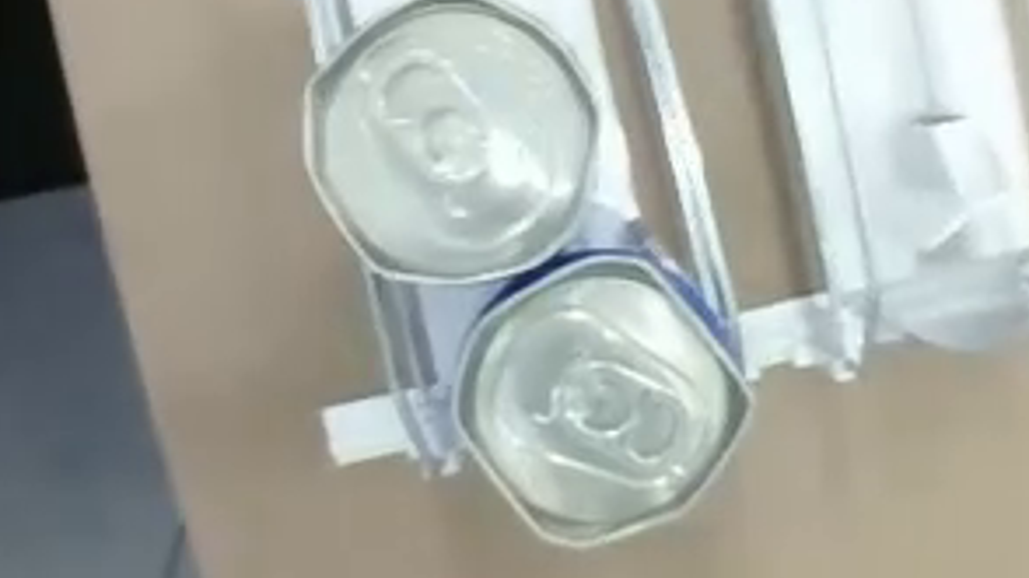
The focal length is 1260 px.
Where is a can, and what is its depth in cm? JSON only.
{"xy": [449, 117], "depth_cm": 21.4}
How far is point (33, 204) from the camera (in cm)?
126.0
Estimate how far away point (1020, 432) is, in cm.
36.5
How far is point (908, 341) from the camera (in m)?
0.360
